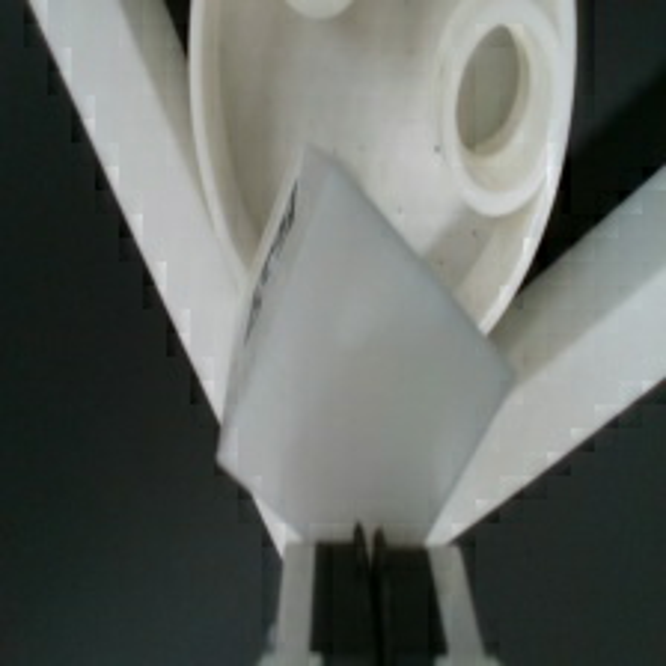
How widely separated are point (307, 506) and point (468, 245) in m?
0.099

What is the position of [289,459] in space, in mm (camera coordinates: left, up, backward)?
(9, -14, -85)

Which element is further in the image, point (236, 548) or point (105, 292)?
point (236, 548)

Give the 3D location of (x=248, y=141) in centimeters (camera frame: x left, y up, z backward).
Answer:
(2.9, 3.5, -15.5)

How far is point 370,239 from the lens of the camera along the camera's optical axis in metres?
0.075

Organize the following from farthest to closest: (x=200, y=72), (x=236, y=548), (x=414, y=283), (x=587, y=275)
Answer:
1. (x=236, y=548)
2. (x=587, y=275)
3. (x=200, y=72)
4. (x=414, y=283)

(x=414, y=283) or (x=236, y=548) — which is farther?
(x=236, y=548)

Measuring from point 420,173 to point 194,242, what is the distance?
73mm

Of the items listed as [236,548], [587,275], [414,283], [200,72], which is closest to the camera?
[414,283]

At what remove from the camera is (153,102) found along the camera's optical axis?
4.96 inches

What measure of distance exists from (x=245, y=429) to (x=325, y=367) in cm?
1.6

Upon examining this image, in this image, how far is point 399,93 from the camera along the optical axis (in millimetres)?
149

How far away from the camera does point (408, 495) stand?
8.4 centimetres

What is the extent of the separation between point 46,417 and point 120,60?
101 mm

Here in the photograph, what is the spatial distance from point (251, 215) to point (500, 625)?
0.145 m

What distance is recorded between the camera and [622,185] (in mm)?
158

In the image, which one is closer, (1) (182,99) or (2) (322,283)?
(2) (322,283)

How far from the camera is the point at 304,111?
152 millimetres

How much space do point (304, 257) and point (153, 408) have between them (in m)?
0.127

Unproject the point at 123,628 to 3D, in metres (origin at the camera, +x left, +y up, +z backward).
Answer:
(0.094, -0.075, -0.208)

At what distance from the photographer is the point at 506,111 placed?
15.1cm

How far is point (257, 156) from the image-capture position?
0.511 feet

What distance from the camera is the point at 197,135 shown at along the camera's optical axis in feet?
0.438
